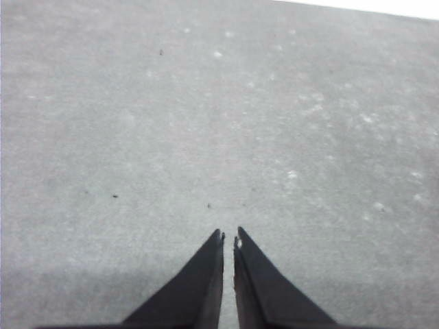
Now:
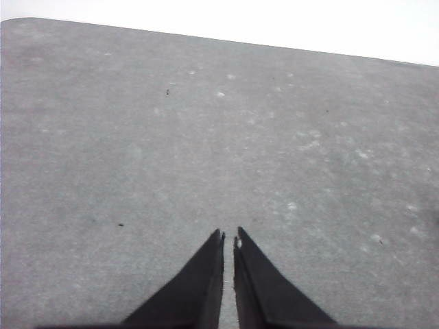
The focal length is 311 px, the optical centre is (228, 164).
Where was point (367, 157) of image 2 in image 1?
[371, 121]
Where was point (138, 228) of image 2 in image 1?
[133, 199]
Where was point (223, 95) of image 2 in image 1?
[220, 55]
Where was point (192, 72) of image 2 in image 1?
[187, 30]
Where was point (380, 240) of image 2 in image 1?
[382, 209]
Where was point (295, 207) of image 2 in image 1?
[295, 175]
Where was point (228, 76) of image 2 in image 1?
[226, 34]
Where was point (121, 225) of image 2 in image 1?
[115, 197]
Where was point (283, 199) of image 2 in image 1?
[283, 167]
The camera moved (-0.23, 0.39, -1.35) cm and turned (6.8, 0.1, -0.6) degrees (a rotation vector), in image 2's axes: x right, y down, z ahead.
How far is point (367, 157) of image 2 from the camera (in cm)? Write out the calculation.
Same point in image 1: (371, 121)
Lens distortion: small
With the camera's turn undone = (371, 121) rotated by (-6.8, -0.1, 0.6) degrees = (369, 160)
Parallax in y = 160 - 157 = 3 px, too small to triangulate
Estimated depth ≈ 38.3 cm
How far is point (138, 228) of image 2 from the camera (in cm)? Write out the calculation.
Same point in image 1: (133, 199)
Lens distortion: small
With the camera's turn undone = (133, 199) rotated by (-6.8, -0.1, 0.6) degrees = (130, 236)
Parallax in x = 130 - 138 = -8 px, too small to triangulate
Estimated depth ≈ 25.3 cm
